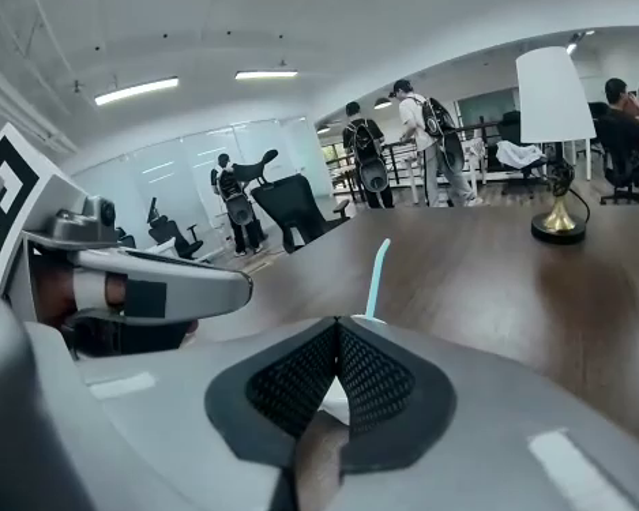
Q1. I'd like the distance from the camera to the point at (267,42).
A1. 2.472 m.

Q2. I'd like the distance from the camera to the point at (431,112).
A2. 1.515 m.

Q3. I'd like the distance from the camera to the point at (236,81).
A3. 3.125 m.

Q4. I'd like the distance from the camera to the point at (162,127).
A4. 2.740 m.

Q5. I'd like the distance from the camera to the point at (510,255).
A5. 0.302 m.

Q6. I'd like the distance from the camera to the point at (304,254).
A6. 0.652 m.

